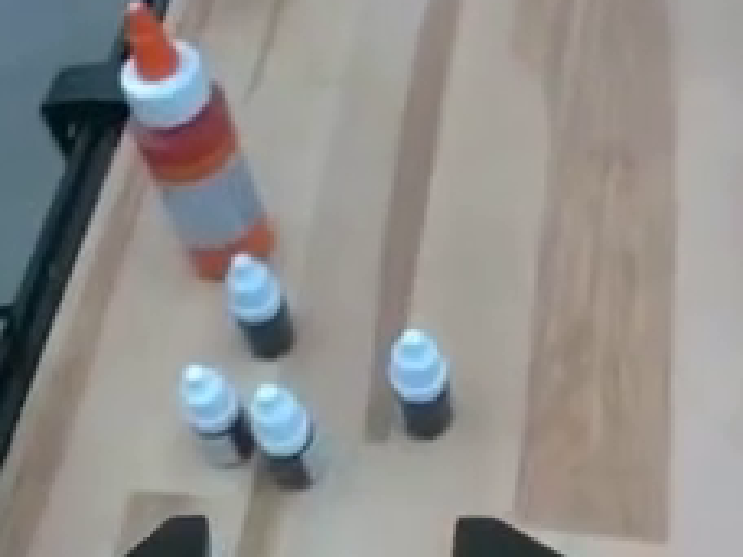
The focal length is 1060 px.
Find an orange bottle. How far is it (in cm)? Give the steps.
Location: (180, 125)
Endpoints: (145, 156), (231, 116)
Apparent span = √((231 - 145)² + (156 - 116)²) = 95 px
Physical span ≈ 3.2 cm
Depth = focal length · physical span / apparent span = 1060 · 3.2 / 95 = 35.7 cm
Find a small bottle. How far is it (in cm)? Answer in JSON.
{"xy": [262, 314], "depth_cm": 36.9}
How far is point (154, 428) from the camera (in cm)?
38.9
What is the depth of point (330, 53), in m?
0.471
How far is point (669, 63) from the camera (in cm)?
41.9
